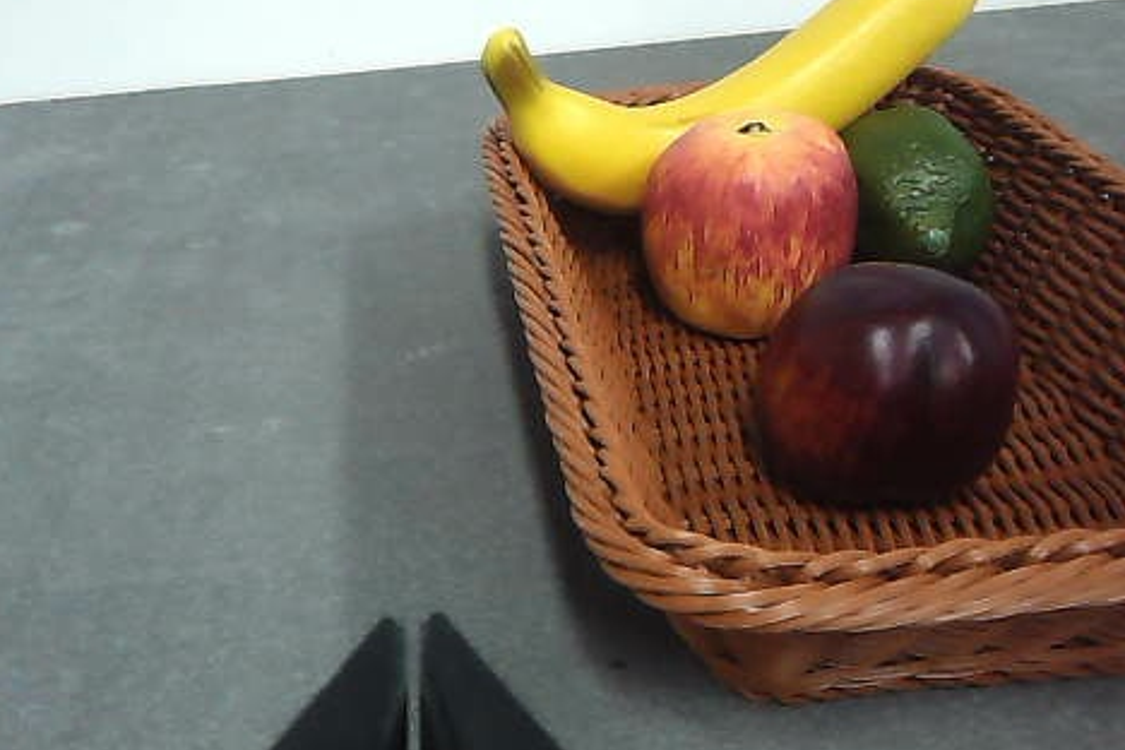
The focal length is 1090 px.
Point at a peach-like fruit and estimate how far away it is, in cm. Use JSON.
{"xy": [751, 217], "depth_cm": 34.1}
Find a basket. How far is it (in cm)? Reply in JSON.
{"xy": [878, 578], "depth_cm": 20.7}
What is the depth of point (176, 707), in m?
0.27
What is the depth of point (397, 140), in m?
0.60
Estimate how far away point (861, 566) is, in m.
0.21
